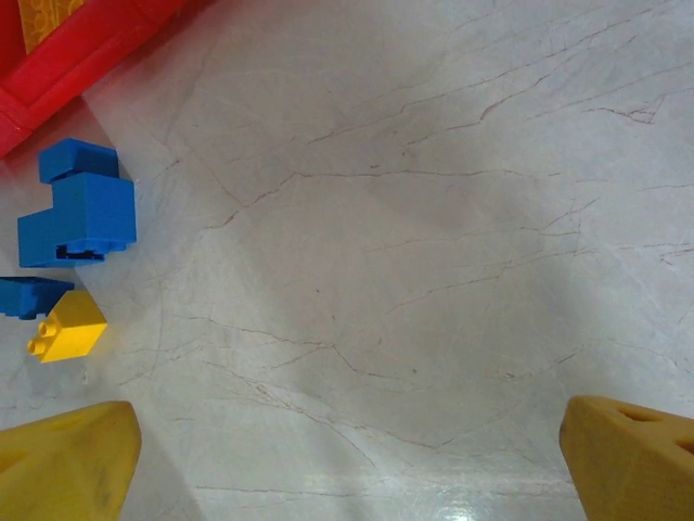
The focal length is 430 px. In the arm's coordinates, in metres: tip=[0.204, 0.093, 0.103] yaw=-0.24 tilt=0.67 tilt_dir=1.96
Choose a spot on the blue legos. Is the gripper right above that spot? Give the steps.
Blue legos: pixel (81, 206)
Going straight down, the gripper lands at: (445, 359)
Gap right in the image ≈ -0.192 m
Gap up in the image ≈ 0.079 m
Image right, in the arm's axes = (cos(yaw), sin(yaw)) = (cos(-0.24), sin(-0.24)) = (0.971, -0.238)
Image up, in the arm's axes = (-sin(yaw), cos(yaw)) = (0.238, 0.971)
Move = gap right * image right + gap up * image up = -0.192 * (0.971, -0.238) + 0.079 * (0.238, 0.971) = (-0.168, 0.122) m
Target = tip + move = (0.204, 0.093) + (-0.168, 0.122) = (0.036, 0.215) m
Length of the move = sqrt((-0.168)^2 + 0.122^2) = 0.208 m
Lined up (within 0.02 m)? 0.208 >= 0.02, so no
